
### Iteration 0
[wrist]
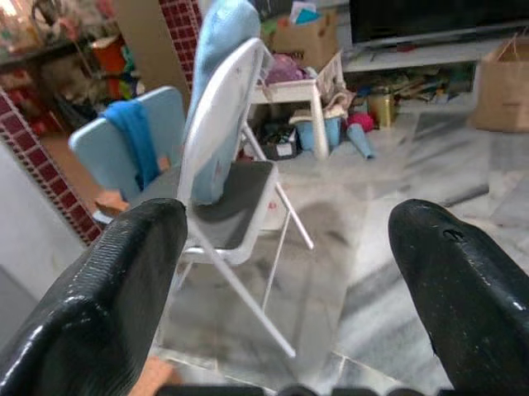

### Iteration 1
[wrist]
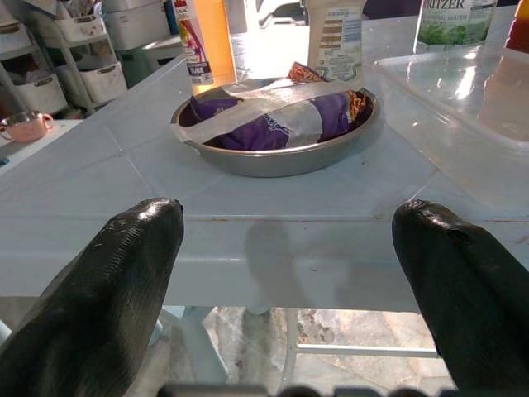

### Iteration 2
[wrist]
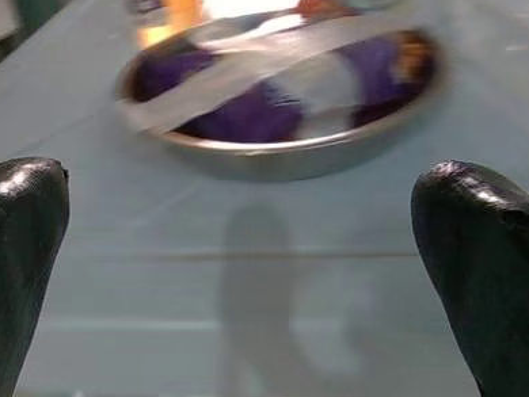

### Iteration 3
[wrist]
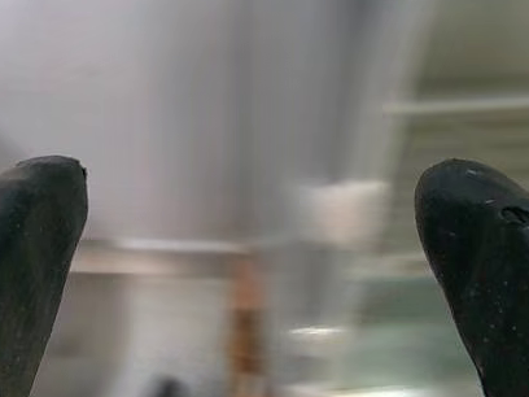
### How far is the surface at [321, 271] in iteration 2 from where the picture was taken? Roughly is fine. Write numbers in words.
Twenty-one centimetres.

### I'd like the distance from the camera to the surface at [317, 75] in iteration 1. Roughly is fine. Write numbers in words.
Thirty-one centimetres.

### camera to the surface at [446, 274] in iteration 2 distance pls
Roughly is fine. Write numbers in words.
Nine centimetres.

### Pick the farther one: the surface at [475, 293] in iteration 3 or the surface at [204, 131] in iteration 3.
The surface at [204, 131] in iteration 3.

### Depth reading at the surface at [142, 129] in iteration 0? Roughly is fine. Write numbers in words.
Ninety-three centimetres.

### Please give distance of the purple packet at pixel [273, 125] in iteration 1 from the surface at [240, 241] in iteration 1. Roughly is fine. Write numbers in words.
Ten centimetres.

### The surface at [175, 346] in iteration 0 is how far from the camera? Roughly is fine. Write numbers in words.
One hundred one centimetres.

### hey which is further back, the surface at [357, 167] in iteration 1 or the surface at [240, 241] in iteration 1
The surface at [357, 167] in iteration 1.

